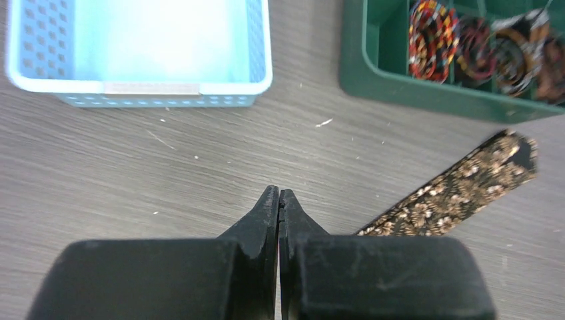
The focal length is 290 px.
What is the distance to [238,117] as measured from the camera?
338mm

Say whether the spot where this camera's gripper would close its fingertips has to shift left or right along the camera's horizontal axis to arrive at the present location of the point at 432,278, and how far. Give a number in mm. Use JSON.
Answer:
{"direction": "right", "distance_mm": 19}

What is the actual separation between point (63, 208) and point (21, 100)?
12.0 cm

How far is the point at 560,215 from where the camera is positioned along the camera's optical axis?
416 millimetres

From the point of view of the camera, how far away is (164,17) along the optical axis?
0.335 m

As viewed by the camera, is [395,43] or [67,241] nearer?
[67,241]

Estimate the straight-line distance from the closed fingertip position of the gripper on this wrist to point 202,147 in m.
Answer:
0.198

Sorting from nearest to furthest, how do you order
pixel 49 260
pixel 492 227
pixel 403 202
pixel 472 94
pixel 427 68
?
pixel 49 260 < pixel 472 94 < pixel 427 68 < pixel 403 202 < pixel 492 227

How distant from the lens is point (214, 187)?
321 mm

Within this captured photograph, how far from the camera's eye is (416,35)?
1.101ft

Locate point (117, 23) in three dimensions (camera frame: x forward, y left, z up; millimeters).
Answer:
(323, 186, 157)

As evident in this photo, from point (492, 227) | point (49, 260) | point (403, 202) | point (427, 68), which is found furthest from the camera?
point (492, 227)

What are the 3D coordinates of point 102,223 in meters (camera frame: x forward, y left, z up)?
(0.292, 0.184, -0.062)

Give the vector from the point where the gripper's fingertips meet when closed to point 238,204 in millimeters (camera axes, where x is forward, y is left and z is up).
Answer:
(174, 46, -30)

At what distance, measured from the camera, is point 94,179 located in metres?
0.296

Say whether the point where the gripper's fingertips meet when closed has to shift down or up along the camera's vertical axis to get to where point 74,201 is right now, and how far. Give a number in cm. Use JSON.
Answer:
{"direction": "down", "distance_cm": 2.3}

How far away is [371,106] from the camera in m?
0.377

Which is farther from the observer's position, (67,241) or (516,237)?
(516,237)

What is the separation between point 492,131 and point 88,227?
52.9 cm

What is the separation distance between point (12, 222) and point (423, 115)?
0.485m

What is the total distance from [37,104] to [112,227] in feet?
0.490

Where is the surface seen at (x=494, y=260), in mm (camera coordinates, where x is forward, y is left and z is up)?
(383, -286, -132)

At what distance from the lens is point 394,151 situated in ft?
1.228

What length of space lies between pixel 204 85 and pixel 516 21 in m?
0.386

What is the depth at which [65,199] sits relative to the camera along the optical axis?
288 mm

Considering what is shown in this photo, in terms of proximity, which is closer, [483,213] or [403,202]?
[403,202]

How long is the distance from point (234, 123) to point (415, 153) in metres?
0.239
